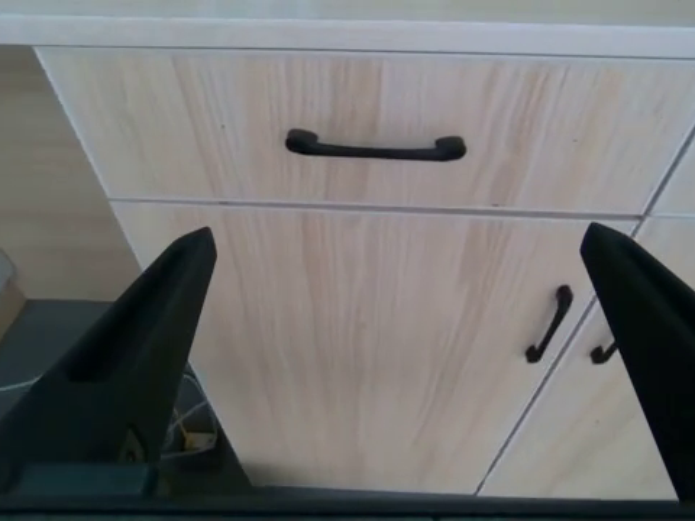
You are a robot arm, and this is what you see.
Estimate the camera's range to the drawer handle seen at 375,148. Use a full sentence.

The drawer handle seen at 375,148 is at a depth of 36.6 cm.

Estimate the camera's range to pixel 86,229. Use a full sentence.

Pixel 86,229 is at a depth of 114.9 cm.

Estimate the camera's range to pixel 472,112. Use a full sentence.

Pixel 472,112 is at a depth of 34.6 cm.

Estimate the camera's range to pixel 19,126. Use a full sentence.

Pixel 19,126 is at a depth of 93.8 cm.

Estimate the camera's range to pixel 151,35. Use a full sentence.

Pixel 151,35 is at a depth of 30.9 cm.

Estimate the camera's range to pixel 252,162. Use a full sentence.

Pixel 252,162 is at a depth of 39.0 cm.

